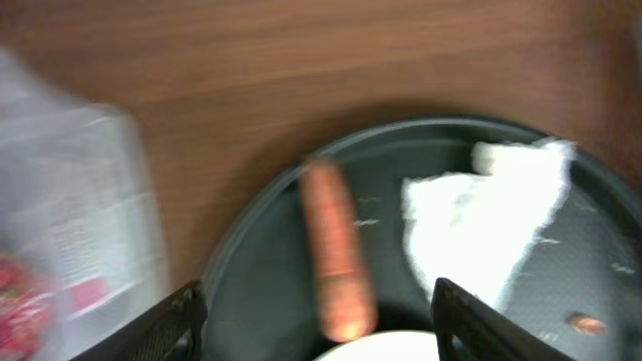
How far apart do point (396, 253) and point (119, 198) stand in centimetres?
21.2

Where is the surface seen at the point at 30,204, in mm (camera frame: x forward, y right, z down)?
(244, -221, 17)

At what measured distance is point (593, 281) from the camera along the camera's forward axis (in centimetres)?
24.3

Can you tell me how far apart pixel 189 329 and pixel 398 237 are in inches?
7.27

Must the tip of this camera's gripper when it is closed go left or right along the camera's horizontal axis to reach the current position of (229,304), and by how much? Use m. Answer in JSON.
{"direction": "left", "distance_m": 0.068}

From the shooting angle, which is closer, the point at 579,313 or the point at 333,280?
the point at 333,280

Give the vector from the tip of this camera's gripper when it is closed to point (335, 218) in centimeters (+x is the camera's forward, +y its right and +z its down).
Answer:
(12.5, 1.0, -0.9)

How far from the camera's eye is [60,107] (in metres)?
0.25

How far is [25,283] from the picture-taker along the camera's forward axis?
23.8 cm

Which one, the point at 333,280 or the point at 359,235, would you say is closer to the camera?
the point at 333,280

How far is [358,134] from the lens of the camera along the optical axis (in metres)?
0.23

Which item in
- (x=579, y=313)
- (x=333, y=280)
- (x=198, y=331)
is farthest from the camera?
(x=579, y=313)

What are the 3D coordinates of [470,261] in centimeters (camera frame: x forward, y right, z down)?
(23.4, 10.7, 5.8)

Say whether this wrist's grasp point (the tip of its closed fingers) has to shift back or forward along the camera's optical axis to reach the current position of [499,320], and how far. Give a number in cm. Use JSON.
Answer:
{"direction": "back", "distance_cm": 2.7}

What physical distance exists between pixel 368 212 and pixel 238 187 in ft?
0.33

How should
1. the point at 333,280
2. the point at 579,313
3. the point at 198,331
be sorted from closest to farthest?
the point at 198,331
the point at 333,280
the point at 579,313

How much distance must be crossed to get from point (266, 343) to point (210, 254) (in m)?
0.08

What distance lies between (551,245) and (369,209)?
0.460ft

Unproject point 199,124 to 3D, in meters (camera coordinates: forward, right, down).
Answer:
(0.250, -0.095, -0.044)

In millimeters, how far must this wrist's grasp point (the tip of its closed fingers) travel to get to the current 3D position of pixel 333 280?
125

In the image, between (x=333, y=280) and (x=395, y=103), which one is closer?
(x=333, y=280)

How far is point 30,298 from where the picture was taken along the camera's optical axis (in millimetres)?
237

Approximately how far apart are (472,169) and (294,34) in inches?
6.72

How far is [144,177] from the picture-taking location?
0.25 metres

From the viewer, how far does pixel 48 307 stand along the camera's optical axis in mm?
240

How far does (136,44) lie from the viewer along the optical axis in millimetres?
252

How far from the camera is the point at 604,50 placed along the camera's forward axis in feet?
0.84
